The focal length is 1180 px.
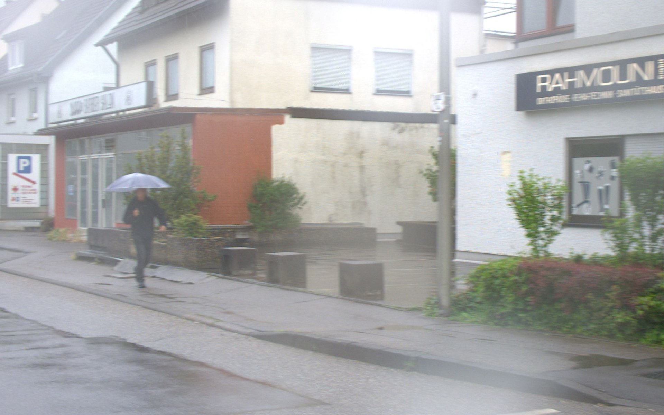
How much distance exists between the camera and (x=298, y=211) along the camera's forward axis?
27013 millimetres

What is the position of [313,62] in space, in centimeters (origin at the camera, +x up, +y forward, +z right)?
(368, 3115, -42)

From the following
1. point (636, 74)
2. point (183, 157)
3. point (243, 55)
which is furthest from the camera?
point (243, 55)

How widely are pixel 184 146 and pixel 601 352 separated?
15117mm

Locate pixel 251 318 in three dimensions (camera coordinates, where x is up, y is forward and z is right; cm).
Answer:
(-130, 1346, -89)

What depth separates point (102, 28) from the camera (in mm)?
46150

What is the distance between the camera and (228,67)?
31002 millimetres

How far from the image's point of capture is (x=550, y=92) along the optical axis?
61.1 feet

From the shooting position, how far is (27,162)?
44.9m

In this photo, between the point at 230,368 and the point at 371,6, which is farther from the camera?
the point at 371,6

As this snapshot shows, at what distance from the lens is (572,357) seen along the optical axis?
442 inches

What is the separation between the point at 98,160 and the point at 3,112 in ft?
66.3

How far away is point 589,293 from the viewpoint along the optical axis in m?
11.1

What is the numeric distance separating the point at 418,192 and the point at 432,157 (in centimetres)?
96

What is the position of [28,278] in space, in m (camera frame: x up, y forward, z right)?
(-1.34, 21.29, -5.41)

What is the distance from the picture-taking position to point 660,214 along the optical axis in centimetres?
1383

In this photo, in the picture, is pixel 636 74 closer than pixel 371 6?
Yes

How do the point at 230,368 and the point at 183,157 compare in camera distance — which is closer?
the point at 230,368

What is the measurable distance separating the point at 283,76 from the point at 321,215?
4621mm

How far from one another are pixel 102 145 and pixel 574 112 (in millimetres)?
19161

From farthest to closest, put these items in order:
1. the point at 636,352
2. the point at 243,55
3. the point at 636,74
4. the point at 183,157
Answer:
the point at 243,55 → the point at 183,157 → the point at 636,74 → the point at 636,352

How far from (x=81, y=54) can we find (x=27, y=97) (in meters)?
4.55

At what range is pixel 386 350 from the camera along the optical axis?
1036cm
